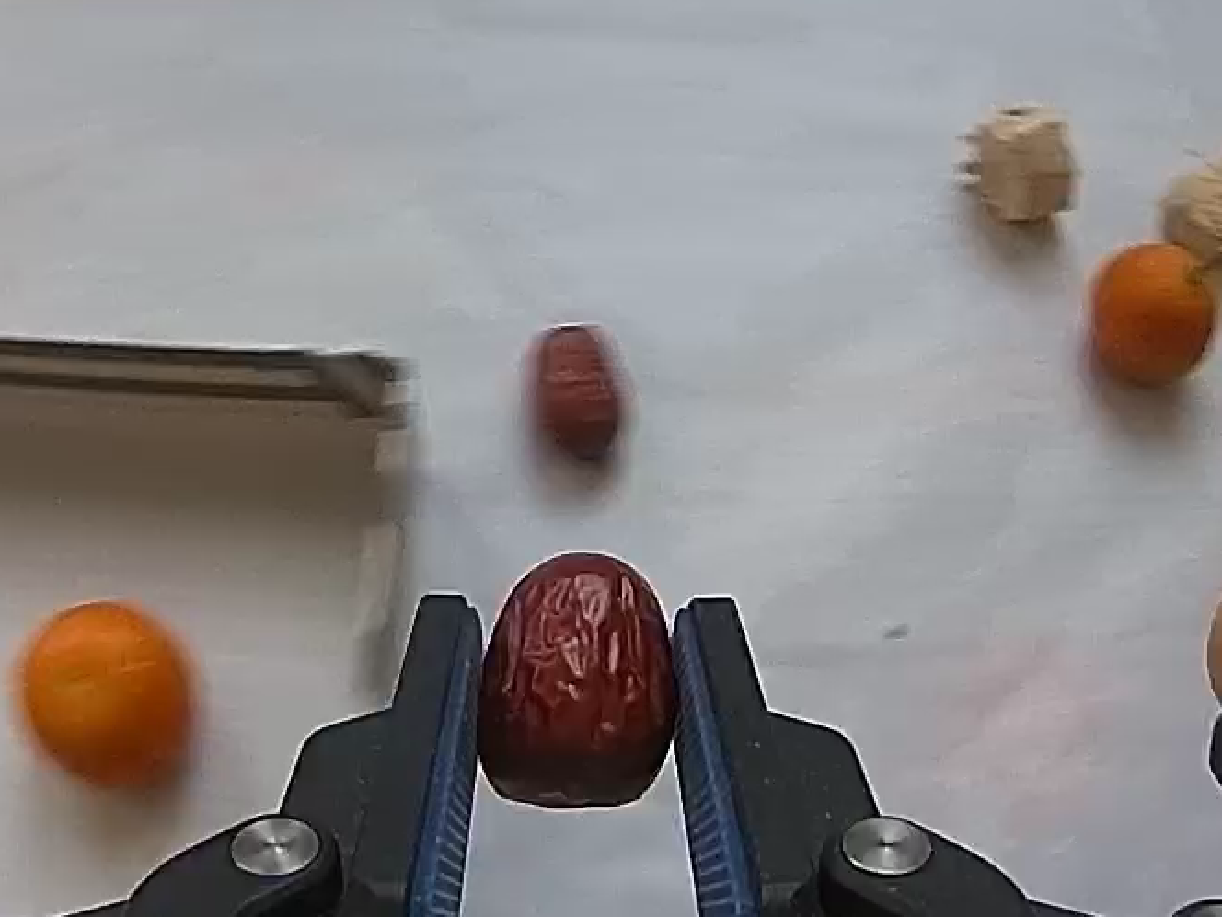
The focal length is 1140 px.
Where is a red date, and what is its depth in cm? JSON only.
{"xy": [578, 673], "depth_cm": 11.0}
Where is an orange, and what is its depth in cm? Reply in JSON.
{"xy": [107, 689], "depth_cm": 17.5}
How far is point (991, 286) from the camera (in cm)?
25.9
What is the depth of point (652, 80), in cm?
29.2
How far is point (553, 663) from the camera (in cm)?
11.1
